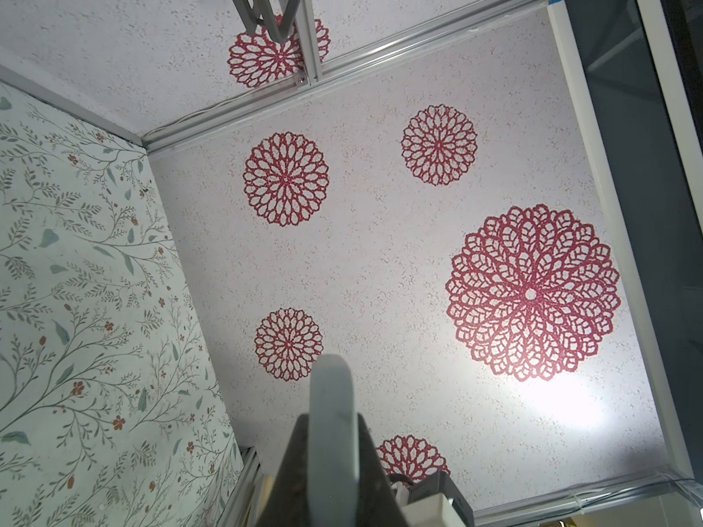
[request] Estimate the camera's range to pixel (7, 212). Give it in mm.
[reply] 315mm.
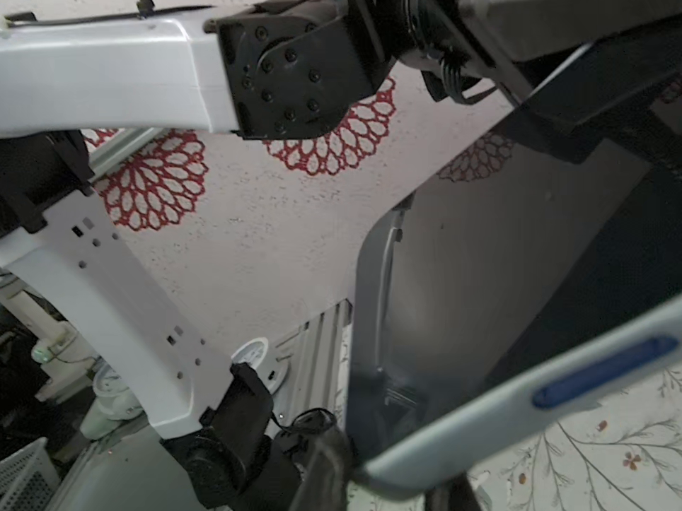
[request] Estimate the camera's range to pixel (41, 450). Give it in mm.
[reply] 1279mm.
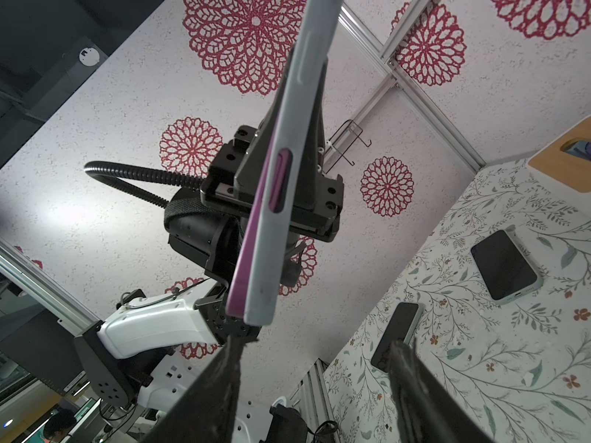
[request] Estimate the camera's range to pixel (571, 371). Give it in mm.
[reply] 253mm.
